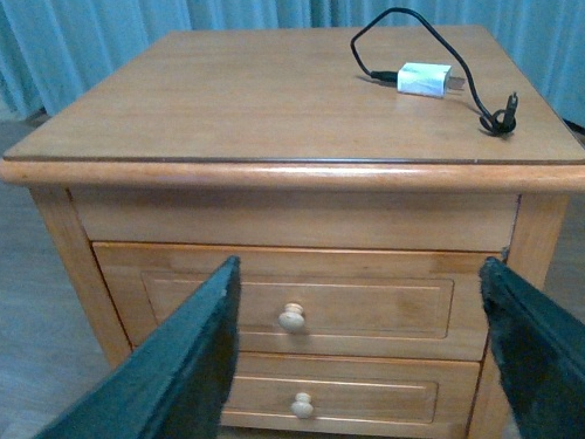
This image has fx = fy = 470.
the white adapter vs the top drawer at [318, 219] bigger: top drawer
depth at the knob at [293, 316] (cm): 42
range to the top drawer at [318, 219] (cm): 38
